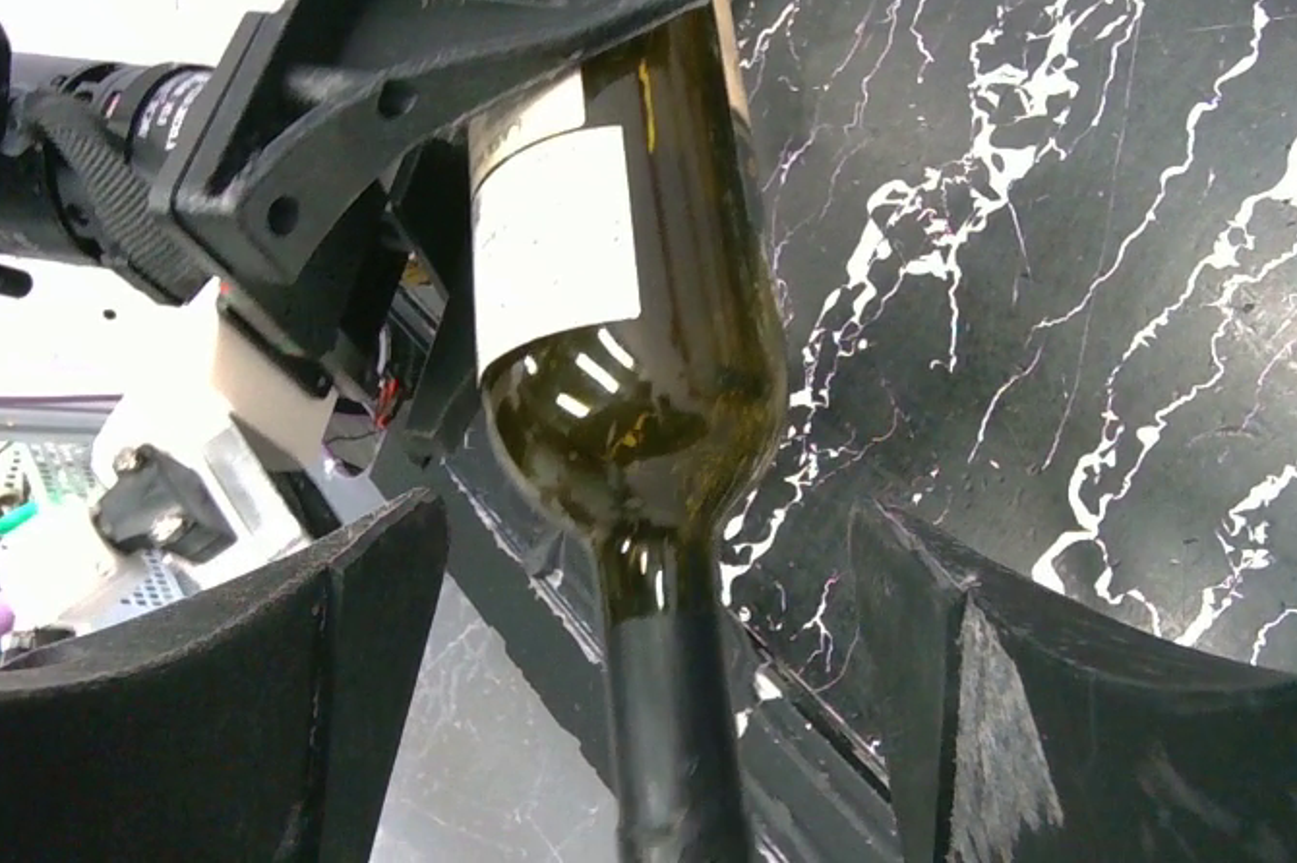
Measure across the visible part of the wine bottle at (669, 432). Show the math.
True span ≈ 6.4 cm
Opposite edges: (502, 459), (783, 415)
Span in pixels = √((783 − 502)² + (459 − 415)²) = 284 px
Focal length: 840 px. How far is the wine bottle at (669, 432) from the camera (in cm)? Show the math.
Depth = focal length × true span ÷ span in pixels = 840 × 6.4 ÷ 284 = 18.9 cm
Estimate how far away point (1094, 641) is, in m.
0.080
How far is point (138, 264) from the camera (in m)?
0.216
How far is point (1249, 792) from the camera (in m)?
0.052
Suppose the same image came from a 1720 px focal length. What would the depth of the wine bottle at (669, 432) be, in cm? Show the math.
Depth = focal length × true span ÷ span in pixels = 1720 × 6.4 ÷ 284 = 38.8 cm
